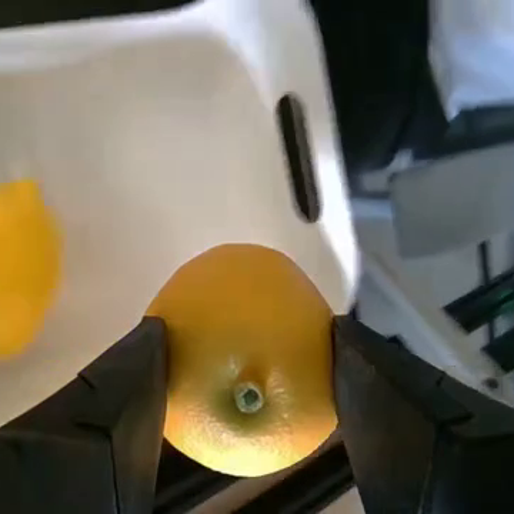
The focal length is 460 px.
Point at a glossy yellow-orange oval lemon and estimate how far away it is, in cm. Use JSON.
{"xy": [244, 356], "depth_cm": 9.6}
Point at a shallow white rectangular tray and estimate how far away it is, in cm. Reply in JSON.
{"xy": [33, 129], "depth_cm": 20.3}
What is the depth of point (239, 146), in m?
0.244
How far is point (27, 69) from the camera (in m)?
0.199
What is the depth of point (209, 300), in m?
0.102
